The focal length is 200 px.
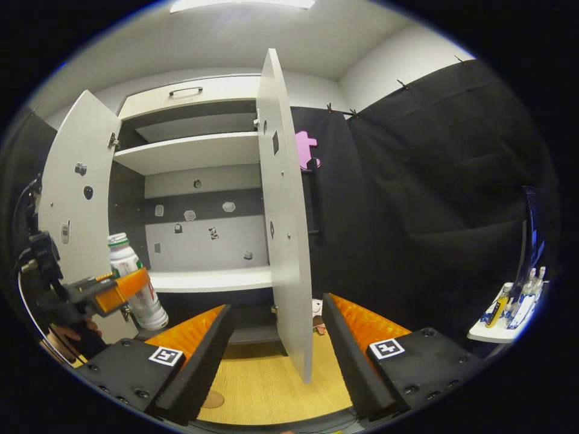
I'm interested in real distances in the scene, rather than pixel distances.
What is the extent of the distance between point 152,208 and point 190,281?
42.0 centimetres

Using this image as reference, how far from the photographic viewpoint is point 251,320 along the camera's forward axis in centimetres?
63.1

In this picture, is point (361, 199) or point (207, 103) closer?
point (207, 103)

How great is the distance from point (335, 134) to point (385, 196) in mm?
552

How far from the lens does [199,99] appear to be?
18.06 inches

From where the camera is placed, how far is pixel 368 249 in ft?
3.678

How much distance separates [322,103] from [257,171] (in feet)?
4.731

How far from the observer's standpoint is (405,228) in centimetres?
96.9

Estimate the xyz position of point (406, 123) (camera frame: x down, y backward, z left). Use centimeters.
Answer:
(-62.8, -86.1, -71.3)

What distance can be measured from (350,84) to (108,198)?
237.0 centimetres

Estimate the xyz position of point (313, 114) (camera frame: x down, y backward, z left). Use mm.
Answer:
(-786, -1138, -178)

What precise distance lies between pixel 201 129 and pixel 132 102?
0.338 meters

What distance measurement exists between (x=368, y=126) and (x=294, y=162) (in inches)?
46.62

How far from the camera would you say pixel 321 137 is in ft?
3.705

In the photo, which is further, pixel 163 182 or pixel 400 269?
pixel 400 269

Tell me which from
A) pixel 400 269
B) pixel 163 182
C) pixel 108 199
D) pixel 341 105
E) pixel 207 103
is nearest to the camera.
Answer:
pixel 108 199

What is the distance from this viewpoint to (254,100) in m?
0.525

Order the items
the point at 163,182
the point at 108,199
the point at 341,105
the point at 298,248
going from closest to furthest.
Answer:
the point at 298,248 < the point at 108,199 < the point at 163,182 < the point at 341,105

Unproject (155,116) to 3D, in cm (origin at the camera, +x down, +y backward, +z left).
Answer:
(-40.0, -45.1, 44.0)

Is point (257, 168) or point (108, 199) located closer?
point (108, 199)

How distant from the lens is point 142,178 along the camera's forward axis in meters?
0.625

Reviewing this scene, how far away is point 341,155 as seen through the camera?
44.62 inches

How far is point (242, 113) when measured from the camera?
0.595 metres
